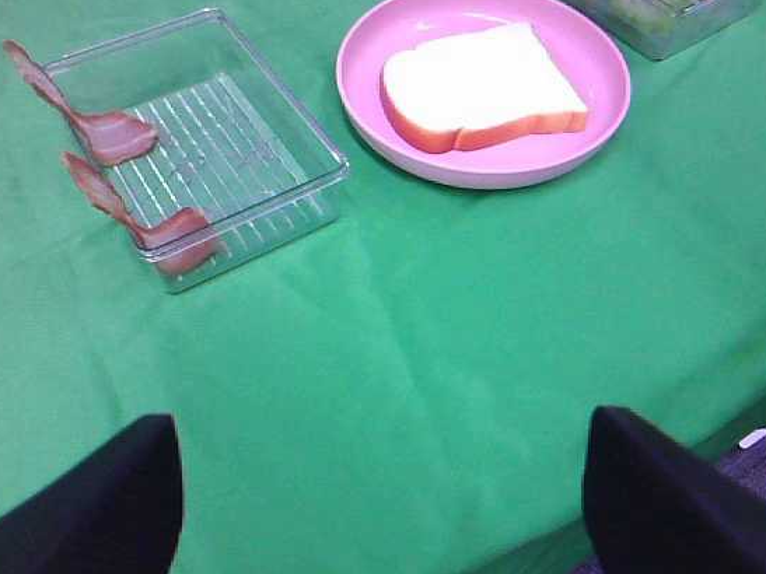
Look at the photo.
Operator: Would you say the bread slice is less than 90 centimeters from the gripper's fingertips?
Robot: yes
